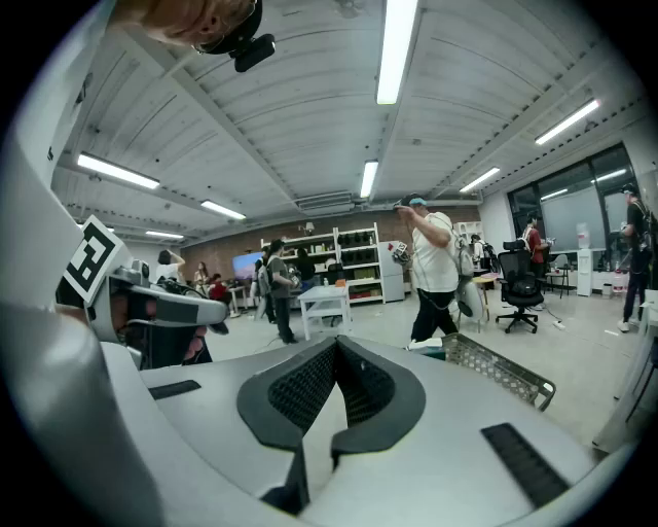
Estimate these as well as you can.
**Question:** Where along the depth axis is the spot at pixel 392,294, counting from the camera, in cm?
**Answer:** It's about 373.8 centimeters away.

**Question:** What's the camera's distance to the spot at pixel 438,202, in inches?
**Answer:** Estimated at 151.6 inches.

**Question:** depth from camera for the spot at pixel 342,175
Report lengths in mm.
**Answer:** I'd estimate 2982 millimeters.

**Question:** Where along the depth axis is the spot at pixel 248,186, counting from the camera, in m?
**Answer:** It's about 2.784 meters away.

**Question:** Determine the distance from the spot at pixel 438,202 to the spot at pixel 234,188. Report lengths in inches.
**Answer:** Straight line: 203.9 inches.

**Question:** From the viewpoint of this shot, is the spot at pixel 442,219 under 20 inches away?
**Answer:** no

